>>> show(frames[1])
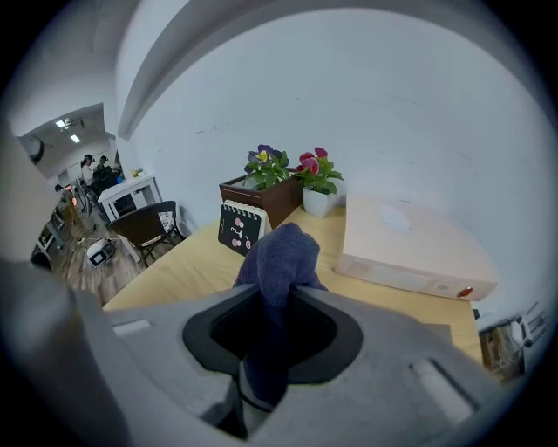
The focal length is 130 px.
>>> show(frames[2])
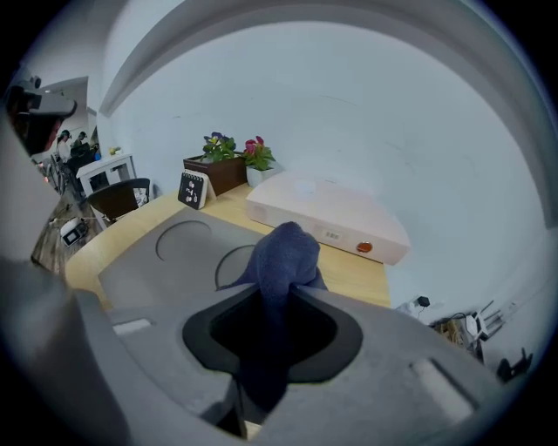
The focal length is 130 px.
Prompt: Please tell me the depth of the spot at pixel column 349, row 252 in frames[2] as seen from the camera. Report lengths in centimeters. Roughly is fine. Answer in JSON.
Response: {"answer_cm": 24}

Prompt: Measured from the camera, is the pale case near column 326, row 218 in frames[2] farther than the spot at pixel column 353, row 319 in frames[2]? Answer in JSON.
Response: {"answer": true}

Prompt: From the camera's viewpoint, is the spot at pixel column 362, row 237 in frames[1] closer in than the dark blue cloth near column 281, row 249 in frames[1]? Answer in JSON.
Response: {"answer": false}

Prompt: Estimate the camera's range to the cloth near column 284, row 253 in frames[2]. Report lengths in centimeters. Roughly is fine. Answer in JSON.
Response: {"answer_cm": 10}

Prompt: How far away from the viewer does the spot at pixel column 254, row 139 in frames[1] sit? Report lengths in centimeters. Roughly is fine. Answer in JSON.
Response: {"answer_cm": 38}

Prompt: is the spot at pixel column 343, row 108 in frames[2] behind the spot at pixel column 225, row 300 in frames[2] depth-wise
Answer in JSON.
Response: {"answer": true}

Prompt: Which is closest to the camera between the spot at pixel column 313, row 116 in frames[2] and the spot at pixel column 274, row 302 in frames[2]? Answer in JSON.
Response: {"answer": "spot at pixel column 274, row 302 in frames[2]"}

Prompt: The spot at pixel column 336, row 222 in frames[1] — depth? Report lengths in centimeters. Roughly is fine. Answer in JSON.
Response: {"answer_cm": 30}

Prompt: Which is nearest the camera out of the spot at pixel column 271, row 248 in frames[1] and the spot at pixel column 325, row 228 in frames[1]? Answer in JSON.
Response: {"answer": "spot at pixel column 271, row 248 in frames[1]"}

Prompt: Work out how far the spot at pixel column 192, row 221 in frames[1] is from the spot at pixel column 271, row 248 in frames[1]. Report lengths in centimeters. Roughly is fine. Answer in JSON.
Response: {"answer_cm": 104}

